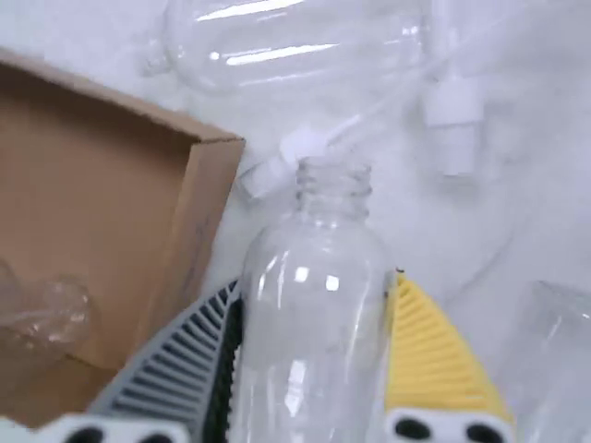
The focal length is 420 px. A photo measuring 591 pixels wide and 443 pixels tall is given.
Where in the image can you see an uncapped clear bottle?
[314, 240]

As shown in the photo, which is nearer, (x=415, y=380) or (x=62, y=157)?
(x=415, y=380)

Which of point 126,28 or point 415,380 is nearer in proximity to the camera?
point 415,380

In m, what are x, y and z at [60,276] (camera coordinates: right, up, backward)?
(-0.133, -0.029, -0.237)

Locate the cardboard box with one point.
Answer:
(199,222)

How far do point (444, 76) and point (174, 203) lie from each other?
14.3cm

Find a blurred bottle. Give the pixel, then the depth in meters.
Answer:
[46,315], 0.243 meters

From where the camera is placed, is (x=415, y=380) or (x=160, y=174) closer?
(x=415, y=380)

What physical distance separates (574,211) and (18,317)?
30.0 centimetres

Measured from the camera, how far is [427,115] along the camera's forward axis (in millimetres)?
189

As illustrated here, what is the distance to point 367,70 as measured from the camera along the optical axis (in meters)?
0.193

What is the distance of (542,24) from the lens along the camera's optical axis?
0.177 meters

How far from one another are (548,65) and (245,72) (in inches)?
5.39

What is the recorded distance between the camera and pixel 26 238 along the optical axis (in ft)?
0.769

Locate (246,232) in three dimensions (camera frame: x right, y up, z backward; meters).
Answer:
(-0.026, -0.004, -0.218)

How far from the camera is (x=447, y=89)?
0.186m

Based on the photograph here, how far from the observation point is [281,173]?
0.654 feet

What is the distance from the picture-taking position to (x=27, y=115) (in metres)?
0.220

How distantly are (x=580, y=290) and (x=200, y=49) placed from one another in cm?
21.6

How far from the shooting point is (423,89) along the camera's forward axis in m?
0.192
